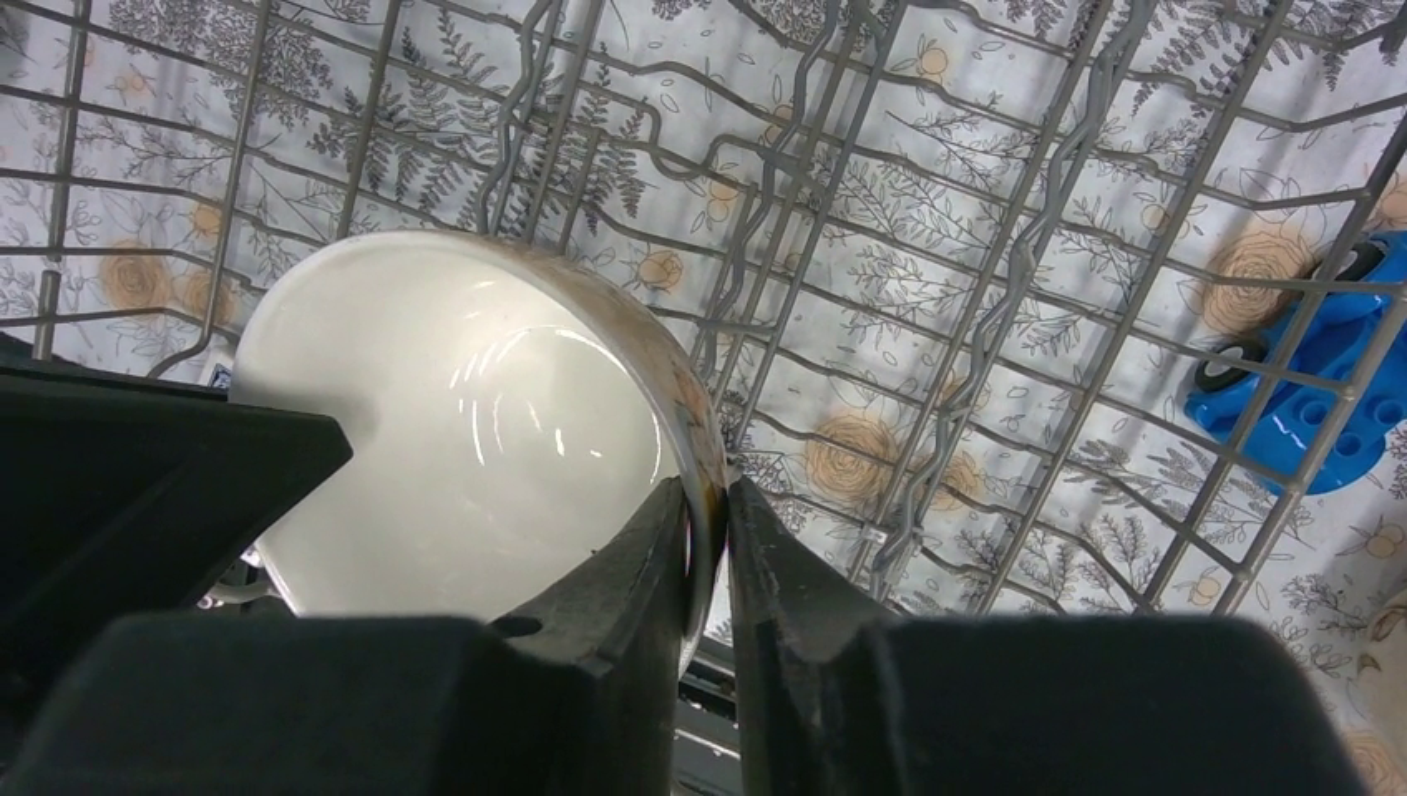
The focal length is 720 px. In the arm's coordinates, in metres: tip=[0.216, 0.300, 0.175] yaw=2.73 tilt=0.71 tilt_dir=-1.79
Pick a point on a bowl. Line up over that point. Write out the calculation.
Bowl: at (505, 385)
Going straight down, the gripper lands at: (775, 378)
Gap right in the picture ~ -0.060 m
Gap up in the picture ~ 0.017 m
Picture right, in the arm's axes = (cos(yaw), sin(yaw)) = (cos(2.73), sin(2.73)) = (-0.916, 0.400)
Picture up, in the arm's axes = (-sin(yaw), cos(yaw)) = (-0.400, -0.916)
Move = gap right * picture right + gap up * picture up = -0.060 * (-0.916, 0.400) + 0.017 * (-0.400, -0.916) = (0.048, -0.040) m
Target = tip + move = (0.216, 0.300) + (0.048, -0.040) = (0.264, 0.260) m
Distance to move = sqrt(0.048**2 + (-0.040)**2) = 0.062 m
Lined up before moving (within 0.02 m)? 0.062 >= 0.02, so no
